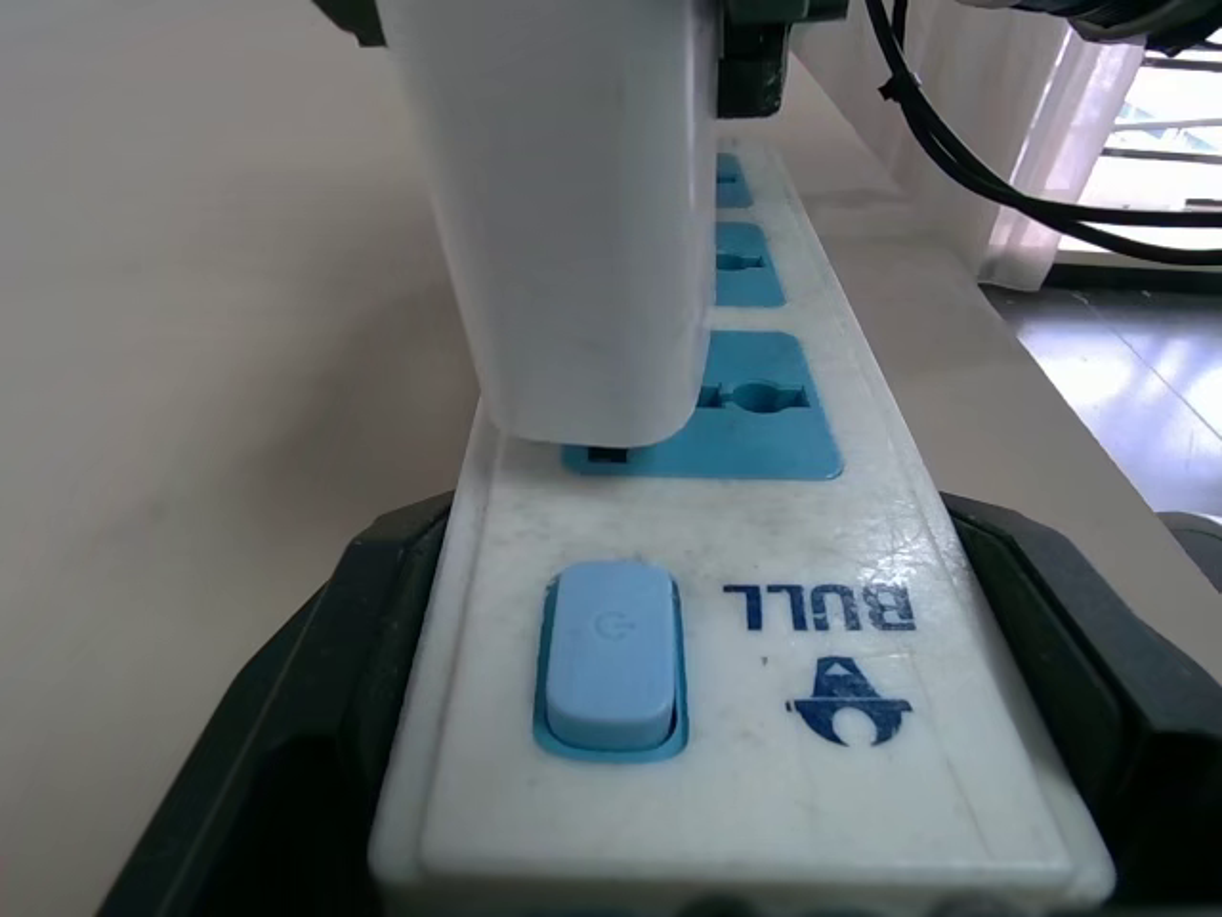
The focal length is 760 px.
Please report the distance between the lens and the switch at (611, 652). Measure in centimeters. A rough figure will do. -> Close to 7 centimeters.
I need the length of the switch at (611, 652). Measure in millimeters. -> Looks like 17 millimeters.
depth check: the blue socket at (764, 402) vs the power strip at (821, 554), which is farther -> The more distant is the blue socket.
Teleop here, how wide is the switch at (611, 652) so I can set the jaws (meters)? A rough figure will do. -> roughly 0.01 meters
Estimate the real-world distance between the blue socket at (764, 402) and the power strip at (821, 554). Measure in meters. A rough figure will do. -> The distance is about 0.03 meters.
